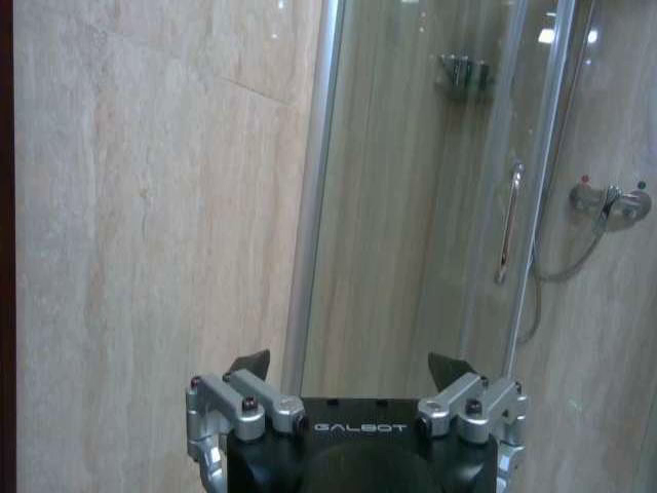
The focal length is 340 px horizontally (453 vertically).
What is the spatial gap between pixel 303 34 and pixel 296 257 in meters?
0.340

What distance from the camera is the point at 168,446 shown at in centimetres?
57.6

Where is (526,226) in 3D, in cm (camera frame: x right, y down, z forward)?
(30.2, -2.7, 52.3)

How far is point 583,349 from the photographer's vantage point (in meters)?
1.046

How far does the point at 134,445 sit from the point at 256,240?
1.052 ft

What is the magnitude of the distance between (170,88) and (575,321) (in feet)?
3.966

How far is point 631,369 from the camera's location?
974 mm

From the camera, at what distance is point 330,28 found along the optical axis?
69.1cm

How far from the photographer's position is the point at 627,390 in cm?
97.7

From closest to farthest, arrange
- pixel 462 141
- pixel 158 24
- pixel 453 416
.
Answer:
1. pixel 453 416
2. pixel 158 24
3. pixel 462 141

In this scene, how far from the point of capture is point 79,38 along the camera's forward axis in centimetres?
39.8

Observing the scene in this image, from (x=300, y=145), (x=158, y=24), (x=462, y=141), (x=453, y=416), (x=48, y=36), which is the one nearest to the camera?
(x=453, y=416)

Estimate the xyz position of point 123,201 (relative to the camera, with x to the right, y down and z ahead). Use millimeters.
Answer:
(-291, -49, 460)

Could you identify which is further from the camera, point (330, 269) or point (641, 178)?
point (641, 178)

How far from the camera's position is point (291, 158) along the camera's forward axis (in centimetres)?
68.6

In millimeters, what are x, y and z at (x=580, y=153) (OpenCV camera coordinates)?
(745, -217, 1004)

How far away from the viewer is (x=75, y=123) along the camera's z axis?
15.99 inches

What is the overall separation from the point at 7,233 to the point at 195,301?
25.0 centimetres

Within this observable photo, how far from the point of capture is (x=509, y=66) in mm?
515

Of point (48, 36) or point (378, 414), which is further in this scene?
point (48, 36)

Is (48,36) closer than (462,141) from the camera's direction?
Yes

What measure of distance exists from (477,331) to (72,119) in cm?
62.2

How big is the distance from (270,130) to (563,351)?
3.460ft
